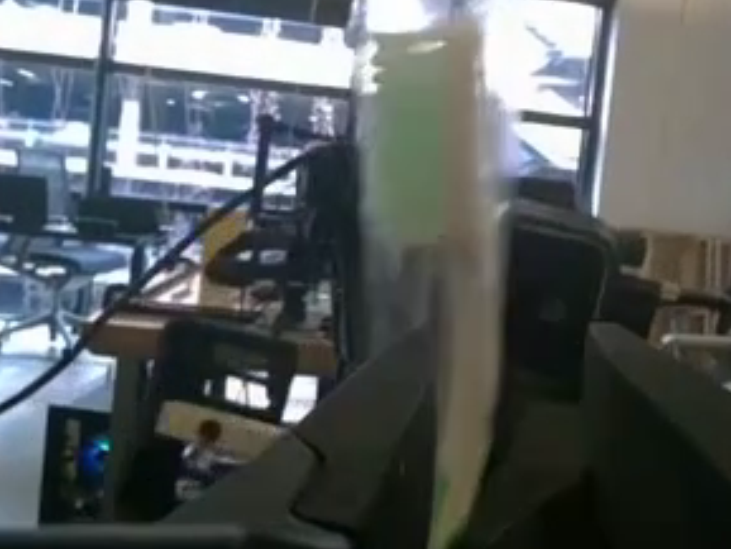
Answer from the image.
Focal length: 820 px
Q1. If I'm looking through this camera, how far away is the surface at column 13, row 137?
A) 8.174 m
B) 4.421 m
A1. B)

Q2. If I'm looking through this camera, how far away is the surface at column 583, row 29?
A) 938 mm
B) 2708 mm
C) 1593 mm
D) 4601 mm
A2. D)

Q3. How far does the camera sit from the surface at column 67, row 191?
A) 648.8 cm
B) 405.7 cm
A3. B)

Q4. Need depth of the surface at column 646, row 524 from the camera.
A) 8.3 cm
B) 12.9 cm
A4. A)

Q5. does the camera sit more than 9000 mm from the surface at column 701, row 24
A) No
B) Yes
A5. A)

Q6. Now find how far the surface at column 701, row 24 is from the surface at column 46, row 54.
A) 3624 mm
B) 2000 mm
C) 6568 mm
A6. A)

